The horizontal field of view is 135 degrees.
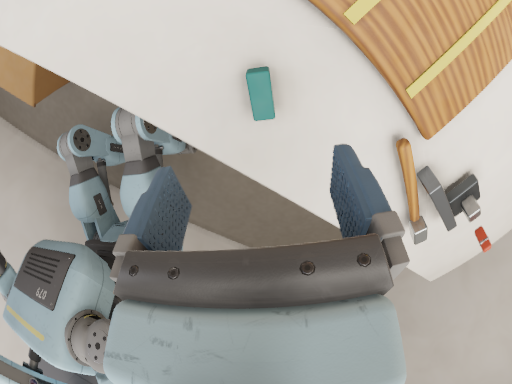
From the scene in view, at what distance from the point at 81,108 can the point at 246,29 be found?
4.455ft

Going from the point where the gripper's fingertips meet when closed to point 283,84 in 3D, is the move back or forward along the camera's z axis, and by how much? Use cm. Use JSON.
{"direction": "forward", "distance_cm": 10.6}

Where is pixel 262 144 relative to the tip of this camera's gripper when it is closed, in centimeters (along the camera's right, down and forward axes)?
(1.1, -5.9, 17.0)

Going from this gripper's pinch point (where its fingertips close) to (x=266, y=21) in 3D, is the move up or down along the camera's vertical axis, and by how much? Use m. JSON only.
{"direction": "up", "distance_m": 0.175}

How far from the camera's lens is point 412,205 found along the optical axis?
339 millimetres

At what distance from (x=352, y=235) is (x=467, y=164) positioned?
44.9 cm

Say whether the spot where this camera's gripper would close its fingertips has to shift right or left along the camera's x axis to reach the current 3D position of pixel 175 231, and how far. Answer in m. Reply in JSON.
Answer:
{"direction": "left", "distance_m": 0.046}

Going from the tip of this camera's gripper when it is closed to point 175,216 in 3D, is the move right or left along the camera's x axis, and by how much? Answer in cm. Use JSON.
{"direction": "left", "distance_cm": 4.6}

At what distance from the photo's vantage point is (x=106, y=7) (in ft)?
0.486

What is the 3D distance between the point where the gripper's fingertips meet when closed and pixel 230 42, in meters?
0.175

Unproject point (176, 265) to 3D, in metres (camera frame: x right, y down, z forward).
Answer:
(-0.027, 0.025, 0.067)

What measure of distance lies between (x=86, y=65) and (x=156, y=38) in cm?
12.0

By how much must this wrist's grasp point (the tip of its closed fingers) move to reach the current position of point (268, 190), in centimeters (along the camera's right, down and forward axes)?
(8.4, -0.2, 130.2)

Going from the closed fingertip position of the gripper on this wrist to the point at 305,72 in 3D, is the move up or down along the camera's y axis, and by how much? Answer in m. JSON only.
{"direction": "up", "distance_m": 0.132}

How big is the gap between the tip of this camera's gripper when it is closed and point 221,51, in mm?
174

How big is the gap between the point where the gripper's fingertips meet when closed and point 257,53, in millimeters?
168

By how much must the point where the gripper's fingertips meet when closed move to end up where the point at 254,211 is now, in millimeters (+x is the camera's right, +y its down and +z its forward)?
(-10, 152, 1463)

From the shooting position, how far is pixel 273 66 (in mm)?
221

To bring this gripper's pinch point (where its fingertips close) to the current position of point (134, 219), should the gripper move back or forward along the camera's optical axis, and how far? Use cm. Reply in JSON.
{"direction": "back", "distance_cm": 3.6}

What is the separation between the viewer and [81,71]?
20.4cm
